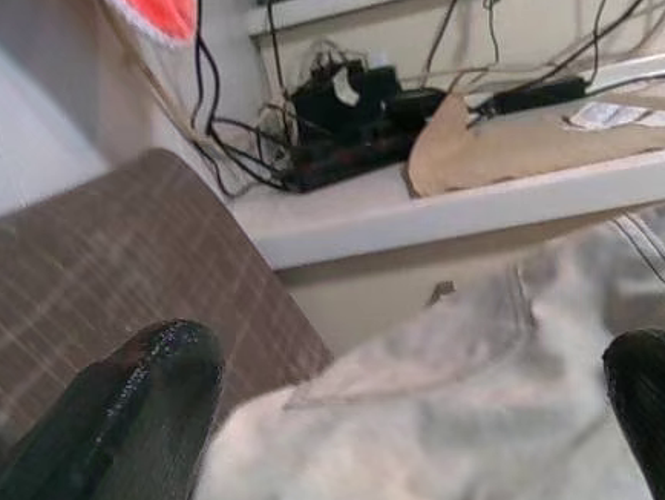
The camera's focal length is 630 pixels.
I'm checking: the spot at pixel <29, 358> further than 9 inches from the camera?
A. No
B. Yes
B. Yes
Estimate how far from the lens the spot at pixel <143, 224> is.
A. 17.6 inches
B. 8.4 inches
A. 17.6 inches
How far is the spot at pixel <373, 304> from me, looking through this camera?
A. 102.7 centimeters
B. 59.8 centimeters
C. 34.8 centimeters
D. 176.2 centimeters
B. 59.8 centimeters
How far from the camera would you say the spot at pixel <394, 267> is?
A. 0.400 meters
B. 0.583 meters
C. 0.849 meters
B. 0.583 meters
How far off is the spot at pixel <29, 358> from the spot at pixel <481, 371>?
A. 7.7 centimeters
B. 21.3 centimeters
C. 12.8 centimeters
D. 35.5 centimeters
B. 21.3 centimeters
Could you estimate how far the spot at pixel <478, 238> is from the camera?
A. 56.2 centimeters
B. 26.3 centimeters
A. 56.2 centimeters
